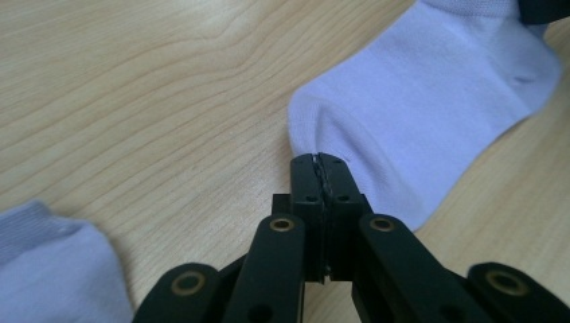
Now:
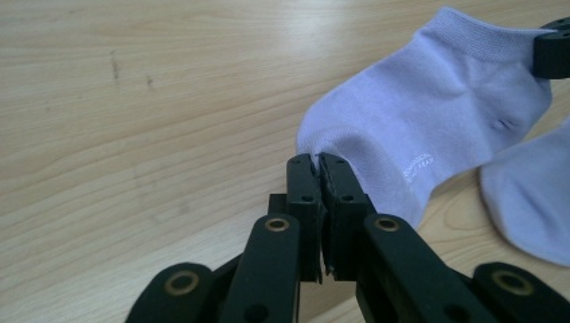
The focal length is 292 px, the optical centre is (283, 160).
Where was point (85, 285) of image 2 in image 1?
out of view
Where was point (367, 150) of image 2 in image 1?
moved
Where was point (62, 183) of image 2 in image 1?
out of view
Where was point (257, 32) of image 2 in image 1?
out of view
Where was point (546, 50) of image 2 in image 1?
moved
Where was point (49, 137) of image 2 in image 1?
out of view
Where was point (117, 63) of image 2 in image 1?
out of view
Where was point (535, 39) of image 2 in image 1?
moved
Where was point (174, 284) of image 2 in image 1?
on the gripper
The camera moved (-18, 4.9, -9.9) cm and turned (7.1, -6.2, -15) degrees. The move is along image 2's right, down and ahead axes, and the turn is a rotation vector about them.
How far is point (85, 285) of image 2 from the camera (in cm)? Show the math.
In image 1: out of view, so can't triangulate
Depth by eye ~ 13.6 cm
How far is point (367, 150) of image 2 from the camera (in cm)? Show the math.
In image 1: it moved, so can't triangulate
Depth by eye ~ 11.1 cm
